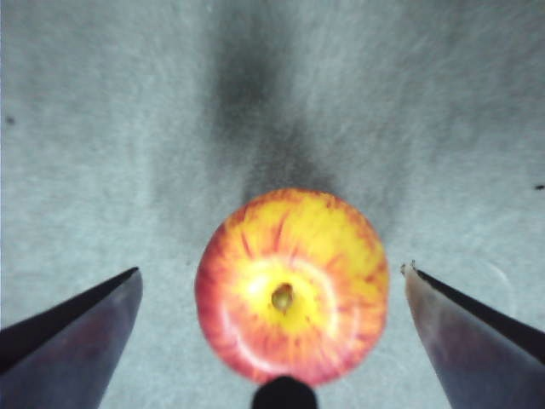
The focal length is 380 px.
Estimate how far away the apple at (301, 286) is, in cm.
13.1
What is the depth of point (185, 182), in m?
0.187
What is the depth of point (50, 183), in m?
0.189
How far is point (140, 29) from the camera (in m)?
0.171
